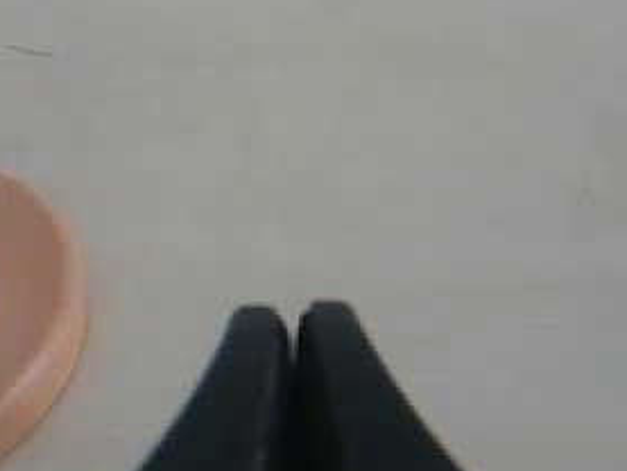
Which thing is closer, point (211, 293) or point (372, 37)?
point (211, 293)

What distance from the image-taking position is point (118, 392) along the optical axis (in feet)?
1.102

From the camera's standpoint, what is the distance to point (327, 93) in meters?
0.443

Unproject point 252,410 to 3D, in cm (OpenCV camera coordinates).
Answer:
(-0.5, 1.4, 9.5)

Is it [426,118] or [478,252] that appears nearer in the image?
[478,252]

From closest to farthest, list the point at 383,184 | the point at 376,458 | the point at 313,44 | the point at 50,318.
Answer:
the point at 376,458
the point at 50,318
the point at 383,184
the point at 313,44

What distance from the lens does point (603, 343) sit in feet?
1.141

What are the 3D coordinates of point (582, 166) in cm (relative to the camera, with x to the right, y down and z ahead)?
(9.8, -2.5, 40.9)

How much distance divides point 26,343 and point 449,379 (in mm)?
123

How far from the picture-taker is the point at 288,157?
0.414 meters

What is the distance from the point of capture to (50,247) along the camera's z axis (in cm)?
35.2

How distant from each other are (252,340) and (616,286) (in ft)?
0.908

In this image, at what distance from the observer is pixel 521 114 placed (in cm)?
43.2

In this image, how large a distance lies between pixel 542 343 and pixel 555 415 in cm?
2.7

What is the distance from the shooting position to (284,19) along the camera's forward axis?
1.587 feet

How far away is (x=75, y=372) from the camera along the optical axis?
0.339 metres

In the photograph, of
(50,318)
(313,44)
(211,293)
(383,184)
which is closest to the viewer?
(50,318)

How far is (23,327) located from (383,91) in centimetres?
18.0

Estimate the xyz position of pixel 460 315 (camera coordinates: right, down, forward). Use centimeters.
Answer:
(4.6, 2.5, 35.7)

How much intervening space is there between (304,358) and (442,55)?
0.372m

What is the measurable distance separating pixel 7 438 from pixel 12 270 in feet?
0.169

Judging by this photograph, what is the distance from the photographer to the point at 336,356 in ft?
0.346
